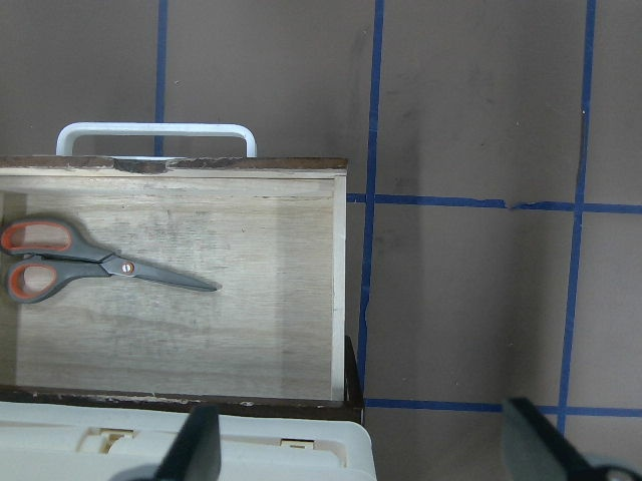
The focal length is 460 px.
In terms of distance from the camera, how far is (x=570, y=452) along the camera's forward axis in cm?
11.1

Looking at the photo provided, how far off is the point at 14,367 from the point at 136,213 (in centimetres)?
18.2

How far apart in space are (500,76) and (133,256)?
436mm

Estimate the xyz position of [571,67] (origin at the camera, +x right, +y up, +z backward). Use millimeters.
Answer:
(278, 193, -525)

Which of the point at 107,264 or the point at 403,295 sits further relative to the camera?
the point at 403,295

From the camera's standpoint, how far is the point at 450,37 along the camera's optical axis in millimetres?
525

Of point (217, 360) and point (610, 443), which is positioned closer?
point (217, 360)

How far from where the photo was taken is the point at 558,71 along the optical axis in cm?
52.6

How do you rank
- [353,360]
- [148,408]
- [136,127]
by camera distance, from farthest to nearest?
1. [353,360]
2. [136,127]
3. [148,408]

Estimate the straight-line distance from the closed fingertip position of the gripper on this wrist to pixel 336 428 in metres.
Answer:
0.183

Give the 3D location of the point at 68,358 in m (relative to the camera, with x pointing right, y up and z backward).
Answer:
(-0.238, -0.112, -0.427)

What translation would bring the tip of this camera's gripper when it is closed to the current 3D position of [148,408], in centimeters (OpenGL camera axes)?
(-14.0, -6.4, -17.5)

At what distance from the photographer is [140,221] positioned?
427 mm

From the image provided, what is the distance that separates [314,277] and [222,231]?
94 mm

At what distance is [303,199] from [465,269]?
0.762 feet

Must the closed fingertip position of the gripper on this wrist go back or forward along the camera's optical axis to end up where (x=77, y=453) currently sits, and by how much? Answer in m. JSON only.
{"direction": "forward", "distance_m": 0.129}

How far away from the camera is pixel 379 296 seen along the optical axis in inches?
21.32

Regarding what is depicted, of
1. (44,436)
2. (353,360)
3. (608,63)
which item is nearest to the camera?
(44,436)

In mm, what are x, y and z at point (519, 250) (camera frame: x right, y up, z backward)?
(223, -15, -538)

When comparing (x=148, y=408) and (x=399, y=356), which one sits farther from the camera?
(x=399, y=356)

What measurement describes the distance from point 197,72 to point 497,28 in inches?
13.56

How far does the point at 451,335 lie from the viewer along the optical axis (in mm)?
544

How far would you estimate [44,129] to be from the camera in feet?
1.750

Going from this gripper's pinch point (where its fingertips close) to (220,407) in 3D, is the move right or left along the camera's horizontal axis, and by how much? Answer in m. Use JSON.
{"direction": "left", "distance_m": 0.090}

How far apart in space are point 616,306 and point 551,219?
129 mm

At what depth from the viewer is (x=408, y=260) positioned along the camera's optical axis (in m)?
0.539

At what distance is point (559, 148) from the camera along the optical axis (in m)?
0.531
